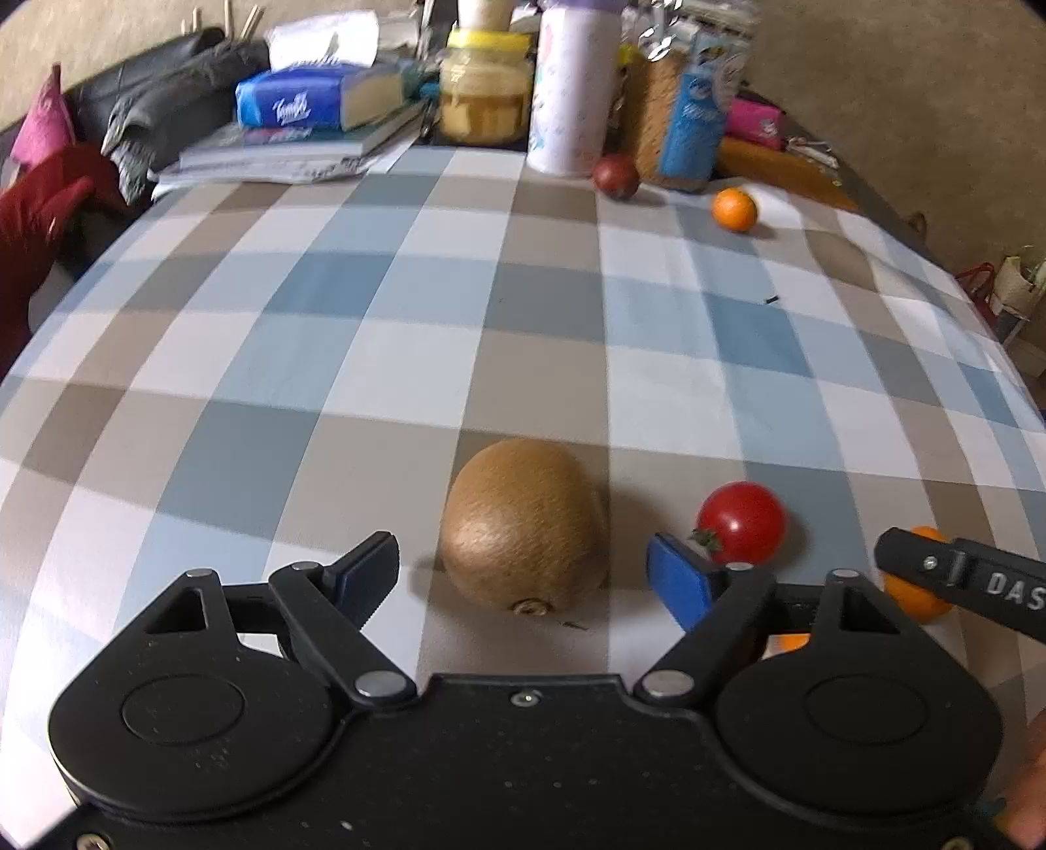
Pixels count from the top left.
how wide is the brown kiwi, more than 7 cm? Answer yes or no. No
How much distance separates the camera from the yellow-lidded jar, in centimetres? Leave out the unit. 34.4
